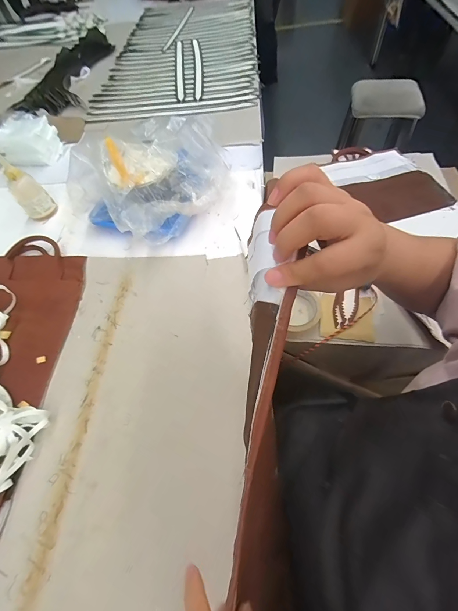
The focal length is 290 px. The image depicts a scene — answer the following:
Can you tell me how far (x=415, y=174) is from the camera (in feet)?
2.178

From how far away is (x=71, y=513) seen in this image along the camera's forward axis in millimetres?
378

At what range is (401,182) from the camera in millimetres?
651

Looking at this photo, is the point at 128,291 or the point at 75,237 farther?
the point at 75,237

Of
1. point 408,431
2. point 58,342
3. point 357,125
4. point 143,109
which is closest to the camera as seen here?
point 408,431

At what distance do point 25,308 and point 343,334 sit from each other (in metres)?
0.581

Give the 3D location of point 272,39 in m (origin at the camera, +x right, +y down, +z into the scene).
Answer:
(0.319, -1.933, 2.095)

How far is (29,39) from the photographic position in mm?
1415

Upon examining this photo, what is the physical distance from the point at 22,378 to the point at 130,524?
28.8 centimetres

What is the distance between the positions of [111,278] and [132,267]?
4.6 centimetres

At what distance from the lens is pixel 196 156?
1.853ft

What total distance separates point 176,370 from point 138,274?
0.728ft

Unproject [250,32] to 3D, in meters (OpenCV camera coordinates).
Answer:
(0.091, -1.136, 1.202)

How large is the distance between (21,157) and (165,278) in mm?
612

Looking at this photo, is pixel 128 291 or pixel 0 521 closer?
pixel 0 521

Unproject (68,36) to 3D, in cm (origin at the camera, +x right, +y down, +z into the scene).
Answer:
(-77.7, -130.4, 139.8)

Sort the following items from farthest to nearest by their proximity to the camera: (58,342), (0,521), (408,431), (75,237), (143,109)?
(143,109) → (75,237) → (58,342) → (0,521) → (408,431)

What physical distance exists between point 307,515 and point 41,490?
0.365m

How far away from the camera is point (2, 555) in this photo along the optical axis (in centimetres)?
36.1

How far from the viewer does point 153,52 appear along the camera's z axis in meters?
1.224

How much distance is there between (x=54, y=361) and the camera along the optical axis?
1.619 ft

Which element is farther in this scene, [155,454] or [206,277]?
[206,277]

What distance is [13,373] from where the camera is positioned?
0.482 meters
